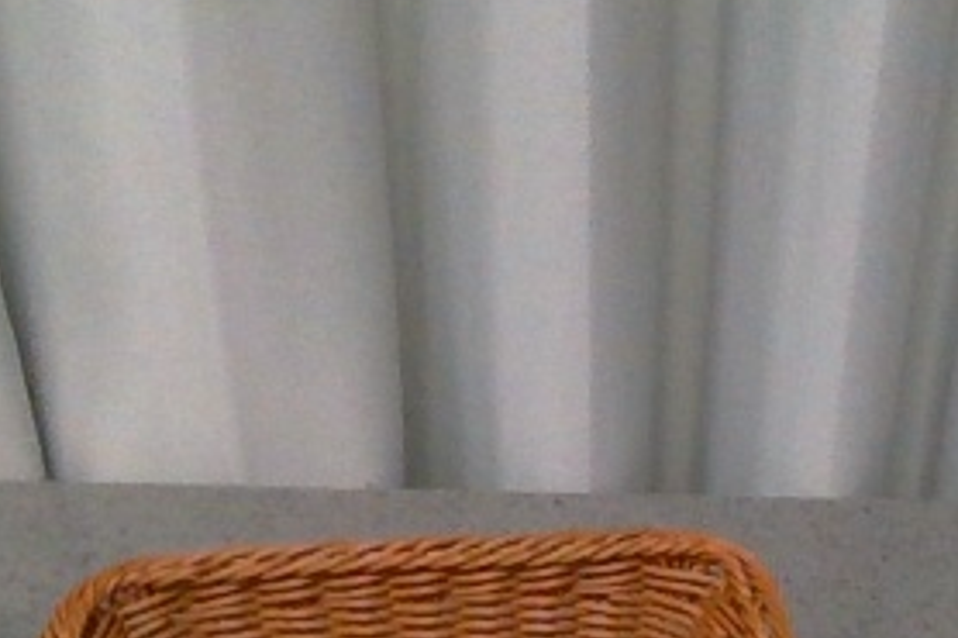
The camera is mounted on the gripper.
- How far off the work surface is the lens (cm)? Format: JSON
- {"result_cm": 34.0}
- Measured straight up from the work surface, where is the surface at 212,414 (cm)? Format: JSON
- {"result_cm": 4.1}
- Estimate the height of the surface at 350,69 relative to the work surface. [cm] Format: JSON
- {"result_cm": 20.1}
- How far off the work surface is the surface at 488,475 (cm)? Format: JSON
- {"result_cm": 0.0}
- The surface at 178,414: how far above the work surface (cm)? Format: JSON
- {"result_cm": 3.9}
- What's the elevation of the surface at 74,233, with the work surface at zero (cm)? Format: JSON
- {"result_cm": 12.8}
